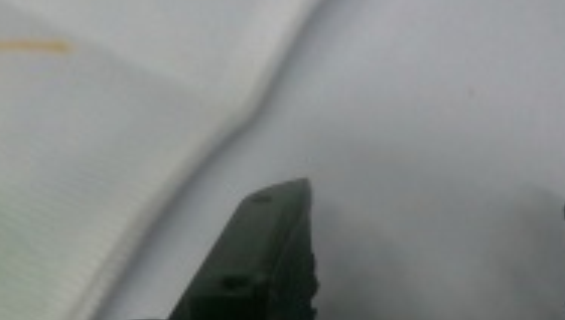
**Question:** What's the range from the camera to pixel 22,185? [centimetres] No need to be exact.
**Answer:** 13

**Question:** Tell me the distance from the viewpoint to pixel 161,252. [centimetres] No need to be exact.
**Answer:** 12

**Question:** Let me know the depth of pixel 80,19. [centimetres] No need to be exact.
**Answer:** 15

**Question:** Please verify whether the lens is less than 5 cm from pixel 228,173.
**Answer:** Nope

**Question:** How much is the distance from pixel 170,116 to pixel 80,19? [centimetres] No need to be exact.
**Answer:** 3

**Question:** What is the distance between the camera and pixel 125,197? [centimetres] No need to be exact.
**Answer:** 13

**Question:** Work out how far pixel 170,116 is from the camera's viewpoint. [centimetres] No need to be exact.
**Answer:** 14

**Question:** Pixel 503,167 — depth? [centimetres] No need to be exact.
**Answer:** 12

